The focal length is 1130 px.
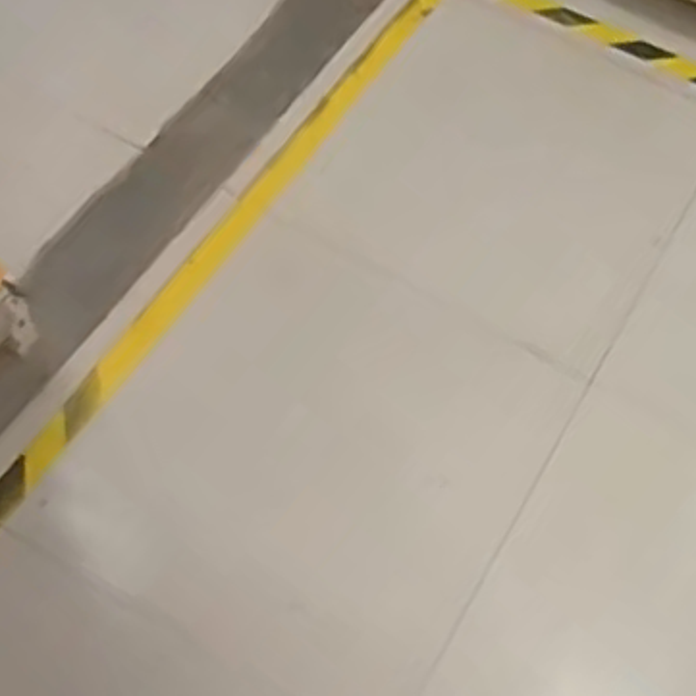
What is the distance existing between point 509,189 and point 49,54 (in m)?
1.034

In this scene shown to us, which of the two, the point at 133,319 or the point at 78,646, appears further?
the point at 133,319

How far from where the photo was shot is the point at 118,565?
1526 millimetres

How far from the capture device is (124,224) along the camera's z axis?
1.658 meters

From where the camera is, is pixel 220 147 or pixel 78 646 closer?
pixel 78 646

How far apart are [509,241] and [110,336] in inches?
23.61

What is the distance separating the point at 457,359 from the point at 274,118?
48.3 cm

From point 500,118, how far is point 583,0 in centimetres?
33.5

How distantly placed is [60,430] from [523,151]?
82.3 cm

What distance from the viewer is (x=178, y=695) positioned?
55.67 inches

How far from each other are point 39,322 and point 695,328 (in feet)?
3.036

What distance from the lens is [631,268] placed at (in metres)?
1.664

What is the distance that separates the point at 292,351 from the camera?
63.16 inches

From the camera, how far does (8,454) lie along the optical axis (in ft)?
4.843

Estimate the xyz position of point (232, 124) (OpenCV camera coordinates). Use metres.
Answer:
(-0.178, -0.346, 1.735)

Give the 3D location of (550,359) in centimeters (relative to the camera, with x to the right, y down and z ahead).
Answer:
(28.6, 1.4, 159.7)

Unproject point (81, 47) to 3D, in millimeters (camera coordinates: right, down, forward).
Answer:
(-528, -599, 2234)

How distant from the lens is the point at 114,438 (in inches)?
62.18

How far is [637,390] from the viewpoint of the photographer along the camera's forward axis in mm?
1572

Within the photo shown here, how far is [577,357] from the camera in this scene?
159.6 cm

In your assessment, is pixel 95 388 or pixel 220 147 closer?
pixel 95 388
